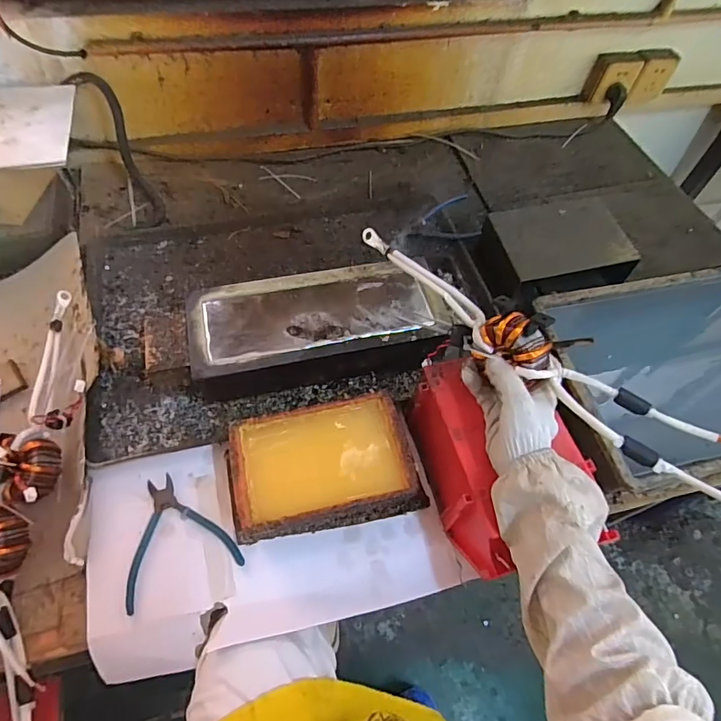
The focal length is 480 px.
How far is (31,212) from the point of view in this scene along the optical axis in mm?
742

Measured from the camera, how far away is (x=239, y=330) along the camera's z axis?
62.0cm

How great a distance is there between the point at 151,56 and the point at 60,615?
32.67 inches

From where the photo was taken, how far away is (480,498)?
1.605 feet

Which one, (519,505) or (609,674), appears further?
(519,505)

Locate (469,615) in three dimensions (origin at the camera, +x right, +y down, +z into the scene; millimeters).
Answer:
(282, 662, 1247)

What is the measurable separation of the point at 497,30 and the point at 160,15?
0.594 metres

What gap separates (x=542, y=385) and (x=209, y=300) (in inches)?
16.78

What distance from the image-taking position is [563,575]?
1.342 ft

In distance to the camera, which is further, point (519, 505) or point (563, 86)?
point (563, 86)

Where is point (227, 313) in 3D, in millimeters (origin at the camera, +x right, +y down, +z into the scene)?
(-174, -62, 628)

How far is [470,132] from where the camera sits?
1.033 m

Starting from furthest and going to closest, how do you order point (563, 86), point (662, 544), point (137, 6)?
point (662, 544) > point (563, 86) > point (137, 6)

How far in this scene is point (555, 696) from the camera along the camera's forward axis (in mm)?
390

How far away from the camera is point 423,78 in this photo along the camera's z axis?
94.8 centimetres

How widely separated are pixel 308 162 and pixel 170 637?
32.17 inches

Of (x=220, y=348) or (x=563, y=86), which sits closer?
(x=220, y=348)

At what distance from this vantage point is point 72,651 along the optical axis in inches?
20.53

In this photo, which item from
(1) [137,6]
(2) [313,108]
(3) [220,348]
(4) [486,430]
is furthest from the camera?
(2) [313,108]

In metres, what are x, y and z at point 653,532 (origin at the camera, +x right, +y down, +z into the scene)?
(0.861, 0.504, 1.411)

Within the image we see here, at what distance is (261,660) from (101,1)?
37.45 inches

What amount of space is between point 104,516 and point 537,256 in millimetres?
690

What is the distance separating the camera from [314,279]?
2.204 feet
